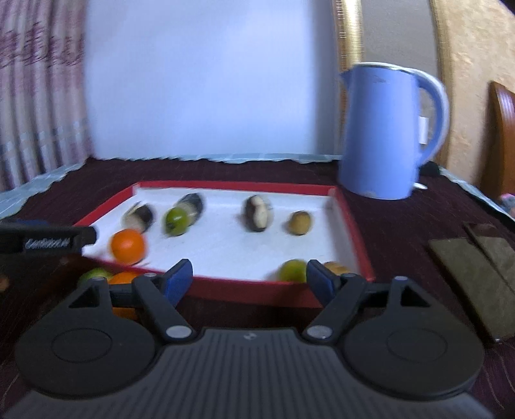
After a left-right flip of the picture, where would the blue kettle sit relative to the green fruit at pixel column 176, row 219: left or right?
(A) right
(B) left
(B) left
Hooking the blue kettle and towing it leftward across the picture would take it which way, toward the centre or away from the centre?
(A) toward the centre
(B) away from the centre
(A) toward the centre
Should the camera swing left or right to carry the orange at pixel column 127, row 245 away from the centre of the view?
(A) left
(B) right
(B) right
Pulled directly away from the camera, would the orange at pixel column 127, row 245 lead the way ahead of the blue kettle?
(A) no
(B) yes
(A) no
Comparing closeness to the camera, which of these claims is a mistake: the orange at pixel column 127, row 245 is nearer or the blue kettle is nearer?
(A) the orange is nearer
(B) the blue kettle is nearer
(B) the blue kettle is nearer
